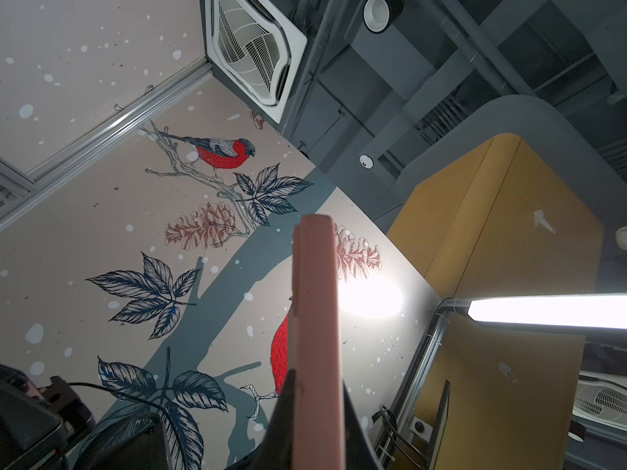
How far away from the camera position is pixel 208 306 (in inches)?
24.76

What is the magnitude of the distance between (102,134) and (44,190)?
0.548 feet

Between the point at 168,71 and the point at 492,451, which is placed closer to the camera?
the point at 168,71

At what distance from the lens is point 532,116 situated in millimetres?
1322

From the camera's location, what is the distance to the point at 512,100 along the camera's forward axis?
1.342 meters

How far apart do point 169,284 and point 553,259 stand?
5.111ft

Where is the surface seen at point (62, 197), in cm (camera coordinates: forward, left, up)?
(59.1, 56.7, 7.9)

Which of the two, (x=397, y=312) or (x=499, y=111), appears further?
(x=499, y=111)

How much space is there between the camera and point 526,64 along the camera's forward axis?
62.97 inches

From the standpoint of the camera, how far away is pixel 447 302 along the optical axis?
85.5 cm

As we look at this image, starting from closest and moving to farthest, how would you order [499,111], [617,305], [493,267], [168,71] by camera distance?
[617,305]
[168,71]
[493,267]
[499,111]

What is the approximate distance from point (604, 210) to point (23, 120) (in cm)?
240.5

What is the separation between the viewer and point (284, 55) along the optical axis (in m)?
2.043

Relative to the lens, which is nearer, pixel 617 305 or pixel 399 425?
pixel 617 305

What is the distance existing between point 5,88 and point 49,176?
7.53 inches

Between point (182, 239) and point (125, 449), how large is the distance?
464 millimetres

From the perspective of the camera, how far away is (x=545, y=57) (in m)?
1.562

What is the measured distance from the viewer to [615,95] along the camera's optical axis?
1.319 meters

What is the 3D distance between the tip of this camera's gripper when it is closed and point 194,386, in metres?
0.618

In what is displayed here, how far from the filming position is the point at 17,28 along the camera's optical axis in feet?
1.287

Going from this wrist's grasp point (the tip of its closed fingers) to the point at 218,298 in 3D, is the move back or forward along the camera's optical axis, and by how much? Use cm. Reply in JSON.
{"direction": "forward", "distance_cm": 54.4}

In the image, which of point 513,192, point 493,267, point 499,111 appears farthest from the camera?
point 499,111

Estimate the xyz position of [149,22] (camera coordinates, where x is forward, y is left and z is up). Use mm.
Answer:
(559, 355, 429)

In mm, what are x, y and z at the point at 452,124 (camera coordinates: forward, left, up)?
(1869, -987, 736)

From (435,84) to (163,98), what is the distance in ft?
5.458

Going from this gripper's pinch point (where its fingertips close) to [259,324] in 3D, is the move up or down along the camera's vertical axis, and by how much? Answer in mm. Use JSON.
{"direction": "down", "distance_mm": 156}

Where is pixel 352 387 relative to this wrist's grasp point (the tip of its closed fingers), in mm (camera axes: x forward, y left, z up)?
(621, -106, -331)
